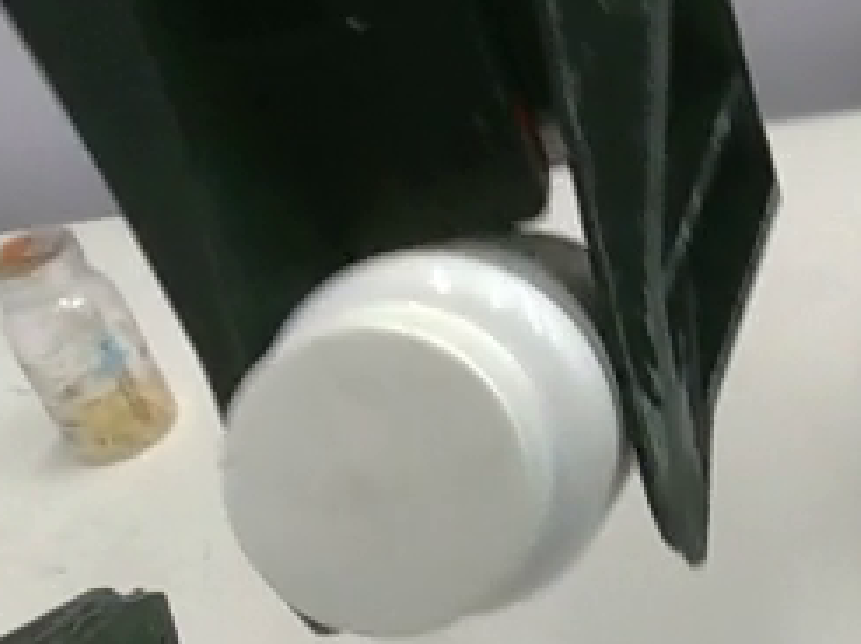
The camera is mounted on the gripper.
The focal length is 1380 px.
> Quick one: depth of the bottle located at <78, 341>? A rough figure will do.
Approximately 57 cm
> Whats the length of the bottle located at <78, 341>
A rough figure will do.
Approximately 10 cm
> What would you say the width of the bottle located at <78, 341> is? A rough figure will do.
Approximately 5 cm
